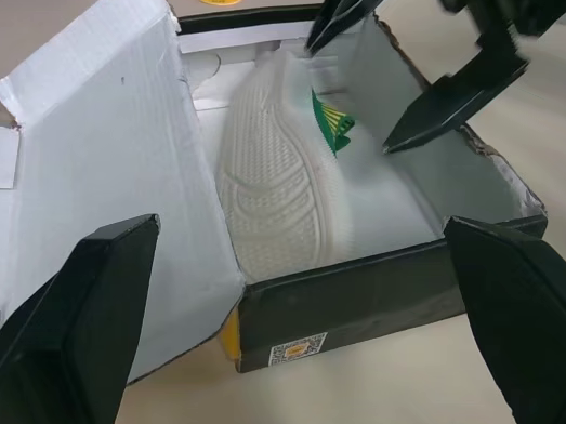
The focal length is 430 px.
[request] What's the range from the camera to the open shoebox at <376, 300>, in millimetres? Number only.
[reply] 168
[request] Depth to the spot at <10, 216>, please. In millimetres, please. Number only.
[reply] 223
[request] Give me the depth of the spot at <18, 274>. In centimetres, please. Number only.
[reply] 20
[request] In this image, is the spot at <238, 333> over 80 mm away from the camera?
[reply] yes
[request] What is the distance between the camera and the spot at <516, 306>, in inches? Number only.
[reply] 3
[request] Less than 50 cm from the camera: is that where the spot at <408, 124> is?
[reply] yes
